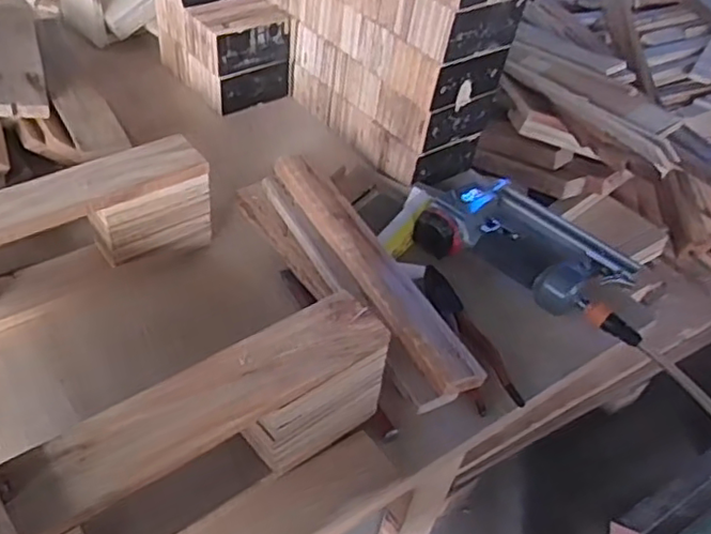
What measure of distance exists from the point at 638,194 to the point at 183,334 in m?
1.075

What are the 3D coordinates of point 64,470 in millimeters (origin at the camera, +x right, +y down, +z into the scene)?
(-195, 136, 429)

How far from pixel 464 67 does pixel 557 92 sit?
413mm

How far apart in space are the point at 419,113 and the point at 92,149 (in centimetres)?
40.1

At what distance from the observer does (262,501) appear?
0.550m

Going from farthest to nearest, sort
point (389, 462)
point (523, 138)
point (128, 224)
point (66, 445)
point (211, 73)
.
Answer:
1. point (523, 138)
2. point (211, 73)
3. point (128, 224)
4. point (389, 462)
5. point (66, 445)

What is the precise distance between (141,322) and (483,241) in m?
0.405

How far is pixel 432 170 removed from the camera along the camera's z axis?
891 millimetres

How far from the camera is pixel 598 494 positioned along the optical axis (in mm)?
1388

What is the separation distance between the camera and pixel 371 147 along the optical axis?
93.0cm

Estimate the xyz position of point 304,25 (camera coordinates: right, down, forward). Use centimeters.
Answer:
(-7.4, -33.6, 95.7)

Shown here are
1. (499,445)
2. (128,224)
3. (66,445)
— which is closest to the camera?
(66,445)

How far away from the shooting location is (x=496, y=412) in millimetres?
684

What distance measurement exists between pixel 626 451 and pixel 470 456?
1.577 ft

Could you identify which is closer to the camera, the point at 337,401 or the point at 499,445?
the point at 337,401

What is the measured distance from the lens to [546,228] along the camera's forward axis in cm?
84.2

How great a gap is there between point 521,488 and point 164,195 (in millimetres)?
901

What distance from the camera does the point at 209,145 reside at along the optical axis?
3.100 feet

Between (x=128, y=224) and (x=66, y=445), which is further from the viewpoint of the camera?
(x=128, y=224)

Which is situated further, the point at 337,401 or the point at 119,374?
the point at 119,374

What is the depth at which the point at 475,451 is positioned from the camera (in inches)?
43.75

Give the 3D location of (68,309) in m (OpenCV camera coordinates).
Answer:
(-0.301, 0.045, 0.684)

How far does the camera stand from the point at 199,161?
703 millimetres
